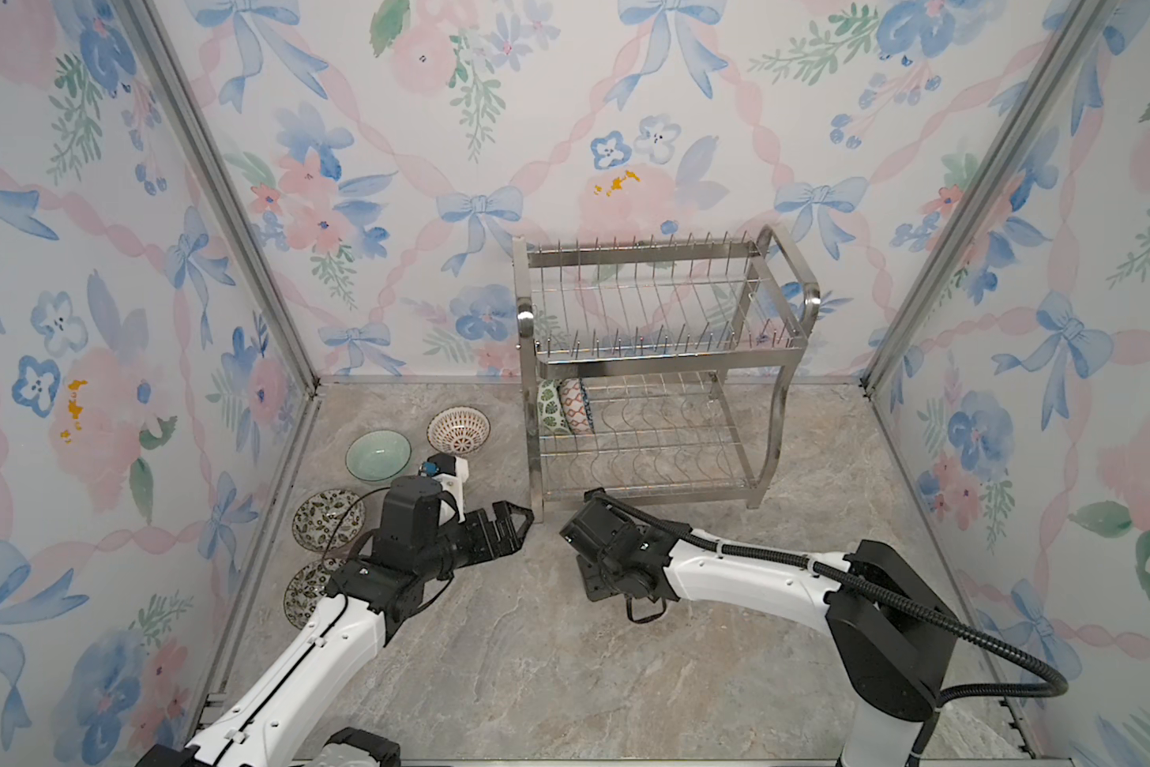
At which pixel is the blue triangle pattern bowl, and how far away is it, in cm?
(571, 392), 103.7 cm
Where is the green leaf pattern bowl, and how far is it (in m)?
(551, 419), 1.034 m
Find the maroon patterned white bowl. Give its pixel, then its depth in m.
(460, 429), 1.128 m
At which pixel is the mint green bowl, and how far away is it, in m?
(378, 456), 1.074 m
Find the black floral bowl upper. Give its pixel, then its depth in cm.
(326, 520), 100.2 cm
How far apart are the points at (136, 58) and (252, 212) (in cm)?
24.4
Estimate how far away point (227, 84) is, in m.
0.830
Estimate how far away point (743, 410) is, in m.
1.181
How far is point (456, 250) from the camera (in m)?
1.042
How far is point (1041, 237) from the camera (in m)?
0.842
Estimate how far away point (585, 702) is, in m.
0.834
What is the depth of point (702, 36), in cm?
80.0
